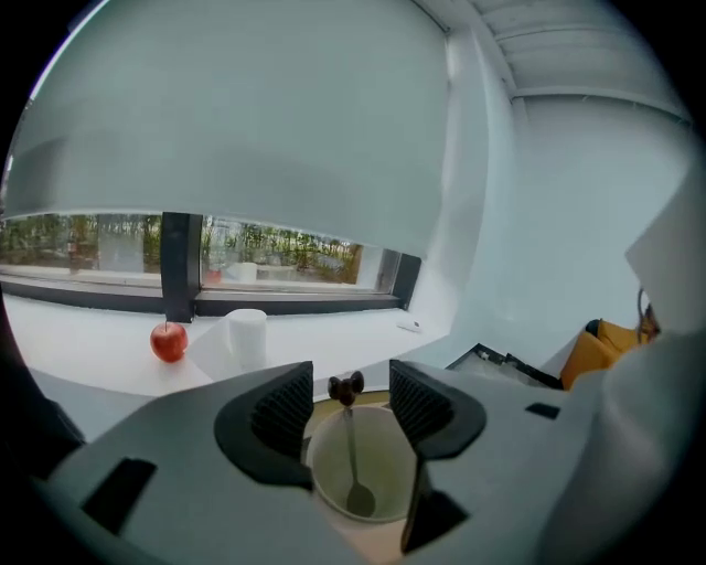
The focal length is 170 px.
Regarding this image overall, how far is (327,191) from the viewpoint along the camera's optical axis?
1.345ft

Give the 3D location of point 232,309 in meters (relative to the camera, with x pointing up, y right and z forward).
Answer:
(-0.082, -0.374, 0.446)

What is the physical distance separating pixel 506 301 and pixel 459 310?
39.36 inches

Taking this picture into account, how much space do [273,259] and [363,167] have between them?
459 mm

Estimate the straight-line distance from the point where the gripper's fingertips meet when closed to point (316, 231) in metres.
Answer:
0.388

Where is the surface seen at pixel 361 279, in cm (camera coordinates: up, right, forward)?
(1.8, 4.4, 88.2)

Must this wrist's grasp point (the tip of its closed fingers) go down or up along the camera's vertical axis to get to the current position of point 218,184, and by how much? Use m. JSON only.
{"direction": "up", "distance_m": 0.267}

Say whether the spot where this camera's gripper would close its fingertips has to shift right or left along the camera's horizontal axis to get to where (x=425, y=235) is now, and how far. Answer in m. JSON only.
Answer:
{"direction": "right", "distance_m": 0.309}

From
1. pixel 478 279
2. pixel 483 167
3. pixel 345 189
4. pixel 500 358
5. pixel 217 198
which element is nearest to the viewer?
pixel 217 198

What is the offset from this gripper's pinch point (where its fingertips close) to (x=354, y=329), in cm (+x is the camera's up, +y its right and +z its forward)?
(-10.6, -0.3, 44.8)

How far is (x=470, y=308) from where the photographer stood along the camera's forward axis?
0.725m

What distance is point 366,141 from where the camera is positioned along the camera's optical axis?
1.367 ft

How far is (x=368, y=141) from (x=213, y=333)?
0.641 m

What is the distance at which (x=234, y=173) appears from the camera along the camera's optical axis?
0.282 metres

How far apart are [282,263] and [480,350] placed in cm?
168.2

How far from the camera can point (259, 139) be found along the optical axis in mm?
282

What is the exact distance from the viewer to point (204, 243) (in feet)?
1.415

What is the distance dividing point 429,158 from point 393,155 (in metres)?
0.226

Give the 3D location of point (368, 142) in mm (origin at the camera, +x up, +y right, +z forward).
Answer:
(432, 49, 422)

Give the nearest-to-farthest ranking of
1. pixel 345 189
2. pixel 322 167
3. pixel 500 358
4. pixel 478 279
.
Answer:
pixel 322 167 → pixel 345 189 → pixel 478 279 → pixel 500 358

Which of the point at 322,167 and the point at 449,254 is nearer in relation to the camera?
the point at 322,167

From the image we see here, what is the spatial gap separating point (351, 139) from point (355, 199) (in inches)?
7.09

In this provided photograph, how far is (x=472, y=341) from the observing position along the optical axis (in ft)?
3.463

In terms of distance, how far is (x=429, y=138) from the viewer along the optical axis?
539 millimetres

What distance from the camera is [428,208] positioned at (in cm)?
64.6

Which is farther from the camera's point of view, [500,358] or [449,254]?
[500,358]
